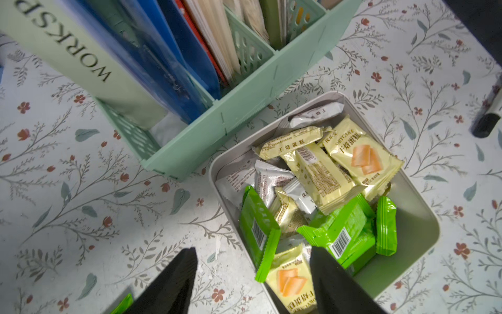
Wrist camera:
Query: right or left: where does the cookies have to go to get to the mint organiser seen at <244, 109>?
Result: left
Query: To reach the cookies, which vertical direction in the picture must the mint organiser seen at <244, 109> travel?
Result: down
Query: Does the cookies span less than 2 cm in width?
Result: no
